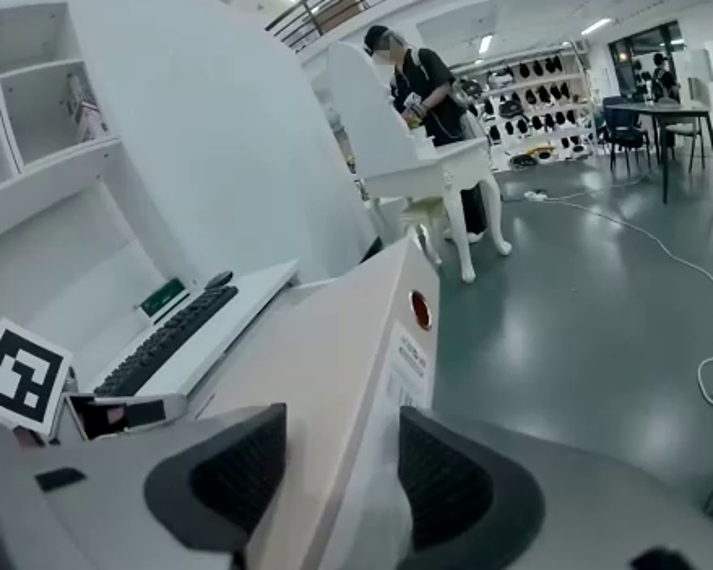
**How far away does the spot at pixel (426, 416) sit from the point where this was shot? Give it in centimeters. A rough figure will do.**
The camera is 8cm from the spot at pixel (426, 416).

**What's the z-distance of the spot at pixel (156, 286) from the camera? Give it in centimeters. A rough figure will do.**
Roughly 73cm.

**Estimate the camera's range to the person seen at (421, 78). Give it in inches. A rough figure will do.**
Around 48in.

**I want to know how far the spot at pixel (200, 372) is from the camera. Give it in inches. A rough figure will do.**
11in or so.

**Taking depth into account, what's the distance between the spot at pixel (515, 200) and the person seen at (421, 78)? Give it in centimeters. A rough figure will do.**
Roughly 160cm.

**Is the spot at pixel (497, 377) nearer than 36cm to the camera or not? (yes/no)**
no

